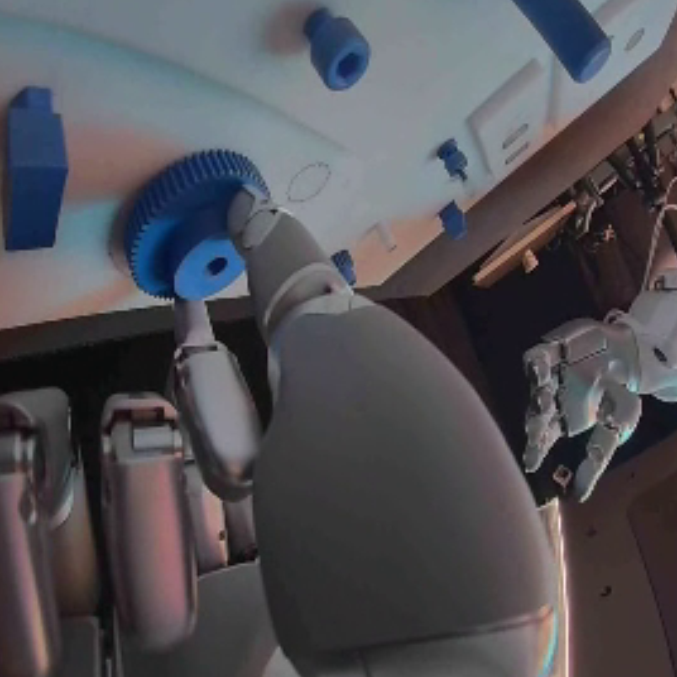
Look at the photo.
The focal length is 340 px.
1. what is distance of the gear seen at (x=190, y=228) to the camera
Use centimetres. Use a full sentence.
The photo places the gear seen at (x=190, y=228) at a depth of 11.1 cm.
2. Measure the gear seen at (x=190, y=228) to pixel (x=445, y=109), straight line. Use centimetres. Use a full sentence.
Measured point to point, the gear seen at (x=190, y=228) and pixel (x=445, y=109) are 13.5 cm apart.
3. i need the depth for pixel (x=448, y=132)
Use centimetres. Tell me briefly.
Pixel (x=448, y=132) sits 18.3 cm from the camera.
